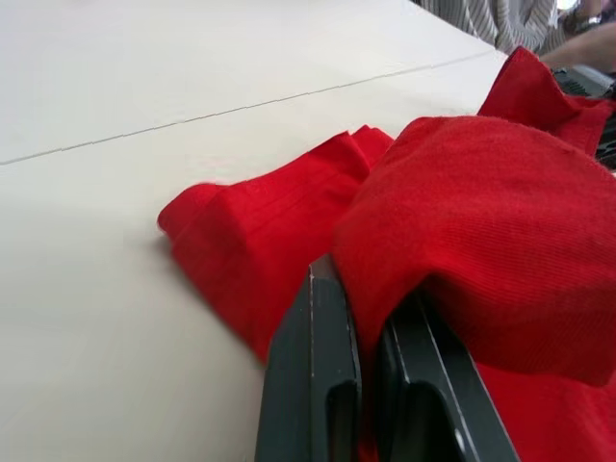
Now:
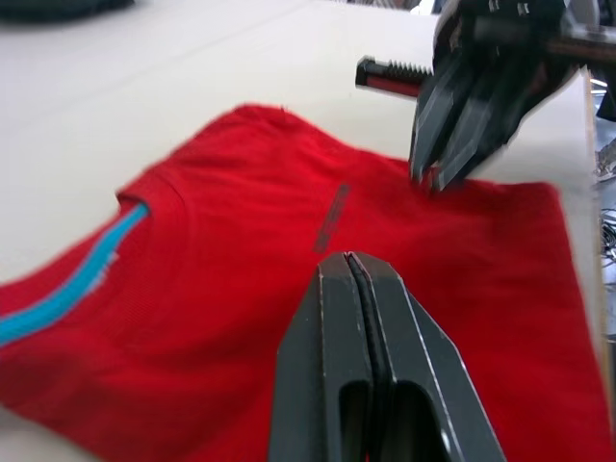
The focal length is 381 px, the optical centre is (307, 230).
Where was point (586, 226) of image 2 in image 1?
out of view
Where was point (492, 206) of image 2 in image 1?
out of view
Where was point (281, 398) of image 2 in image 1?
on the gripper
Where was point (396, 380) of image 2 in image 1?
on the gripper
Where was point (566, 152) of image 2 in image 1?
out of view
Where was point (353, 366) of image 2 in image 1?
on the gripper
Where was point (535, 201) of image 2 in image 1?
out of view
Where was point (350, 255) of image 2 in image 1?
on the gripper
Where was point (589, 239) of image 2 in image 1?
out of view
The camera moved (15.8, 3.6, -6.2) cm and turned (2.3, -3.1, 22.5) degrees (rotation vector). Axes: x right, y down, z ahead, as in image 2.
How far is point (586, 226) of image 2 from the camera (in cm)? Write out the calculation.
Match in image 1: out of view, so can't triangulate
Depth by eye ≈ 18.4 cm
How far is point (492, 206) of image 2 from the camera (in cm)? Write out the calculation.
Match in image 1: out of view, so can't triangulate
Depth by eye ≈ 17.1 cm
